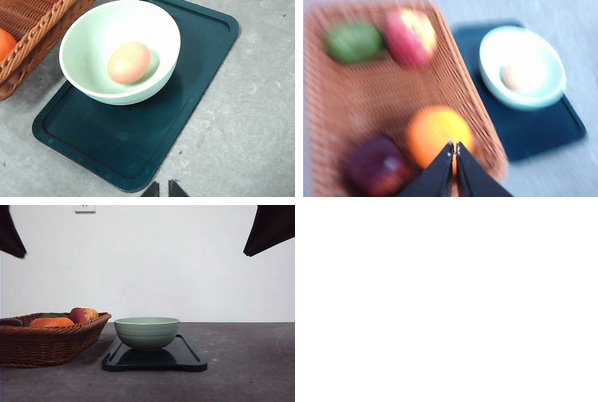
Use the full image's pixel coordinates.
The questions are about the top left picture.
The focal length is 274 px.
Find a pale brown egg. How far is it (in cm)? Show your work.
Location: (129, 62)
Opposite edges: (112, 79), (146, 45)
Span in pixels = √((146 - 112)² + (79 - 45)²) = 48 px
Actual span ≈ 5.7 cm
Distance from the camera = focal length · actual span / span in pixels = 274 · 5.7 / 48 = 32.5 cm
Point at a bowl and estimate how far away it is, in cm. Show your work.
Location: (88, 52)
Opposite edges: (71, 25), (170, 75)
Span in pixels = √((170 - 71)² + (75 - 25)²) = 111 px
Actual span ≈ 12.8 cm
Distance from the camera = focal length · actual span / span in pixels = 274 · 12.8 / 111 = 31.6 cm
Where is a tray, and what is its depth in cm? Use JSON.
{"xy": [146, 132], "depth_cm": 31.9}
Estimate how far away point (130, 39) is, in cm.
34.5
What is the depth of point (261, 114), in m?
0.319
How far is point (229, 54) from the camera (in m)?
0.358
